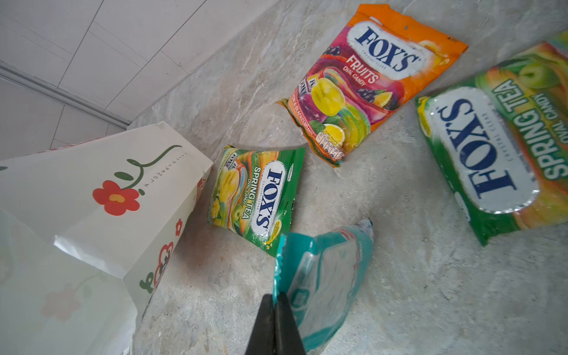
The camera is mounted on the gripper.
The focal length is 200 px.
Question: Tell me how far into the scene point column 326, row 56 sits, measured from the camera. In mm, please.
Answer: 251 mm

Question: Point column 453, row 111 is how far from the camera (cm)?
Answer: 16.8 cm

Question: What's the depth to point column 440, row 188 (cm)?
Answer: 18.7 cm

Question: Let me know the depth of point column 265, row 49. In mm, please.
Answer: 381 mm

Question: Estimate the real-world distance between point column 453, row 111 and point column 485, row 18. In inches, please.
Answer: 4.6 in

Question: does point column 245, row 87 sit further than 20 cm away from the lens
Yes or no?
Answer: Yes

